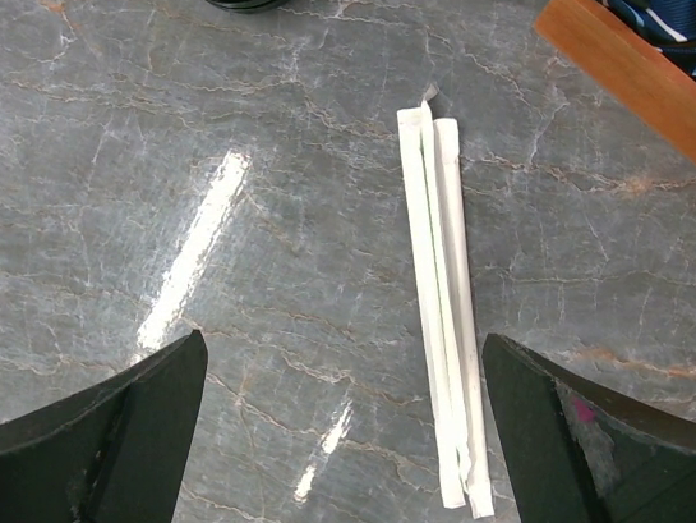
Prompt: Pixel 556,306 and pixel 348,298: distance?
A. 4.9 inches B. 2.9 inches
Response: A

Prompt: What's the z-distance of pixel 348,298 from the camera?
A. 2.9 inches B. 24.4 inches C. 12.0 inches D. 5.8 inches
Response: C

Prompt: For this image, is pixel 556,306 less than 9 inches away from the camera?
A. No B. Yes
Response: A

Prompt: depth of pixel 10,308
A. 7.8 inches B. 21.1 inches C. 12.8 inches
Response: C

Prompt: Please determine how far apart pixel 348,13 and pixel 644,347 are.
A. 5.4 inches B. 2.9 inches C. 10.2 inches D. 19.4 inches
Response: C

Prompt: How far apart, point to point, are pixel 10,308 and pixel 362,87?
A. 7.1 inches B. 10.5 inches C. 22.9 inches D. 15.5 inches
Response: B

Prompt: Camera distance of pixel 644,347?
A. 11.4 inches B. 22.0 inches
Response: A

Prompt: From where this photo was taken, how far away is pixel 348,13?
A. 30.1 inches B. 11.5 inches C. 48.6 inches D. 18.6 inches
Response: B

